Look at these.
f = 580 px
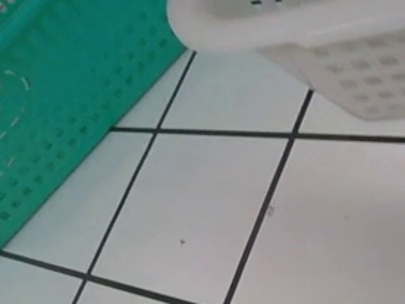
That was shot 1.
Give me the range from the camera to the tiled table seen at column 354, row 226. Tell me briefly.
Somewhere near 25.3cm.
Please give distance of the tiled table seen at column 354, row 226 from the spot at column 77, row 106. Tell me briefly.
They're about 18.8cm apart.
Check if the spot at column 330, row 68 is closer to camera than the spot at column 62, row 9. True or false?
true
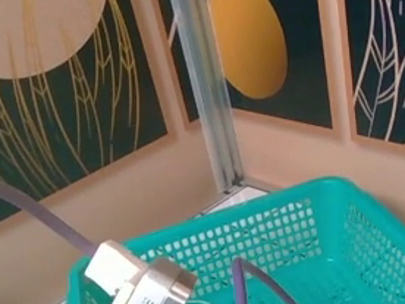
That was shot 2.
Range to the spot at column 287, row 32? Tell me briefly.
Maybe 81.2cm.
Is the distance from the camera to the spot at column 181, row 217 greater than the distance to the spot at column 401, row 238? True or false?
true
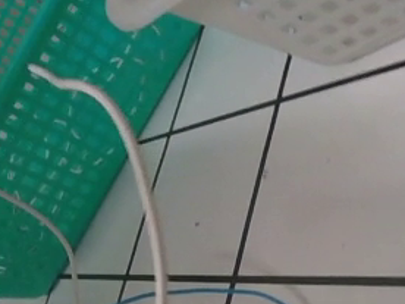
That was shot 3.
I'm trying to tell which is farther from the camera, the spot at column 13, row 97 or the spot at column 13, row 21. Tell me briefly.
That's the spot at column 13, row 21.
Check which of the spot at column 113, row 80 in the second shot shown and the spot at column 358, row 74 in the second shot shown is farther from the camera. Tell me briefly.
The more distant is the spot at column 113, row 80 in the second shot shown.
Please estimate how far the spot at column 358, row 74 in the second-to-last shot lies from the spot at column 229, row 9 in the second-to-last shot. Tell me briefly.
They're about 23.7cm apart.
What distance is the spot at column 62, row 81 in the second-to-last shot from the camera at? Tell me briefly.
Estimated at 82.9cm.
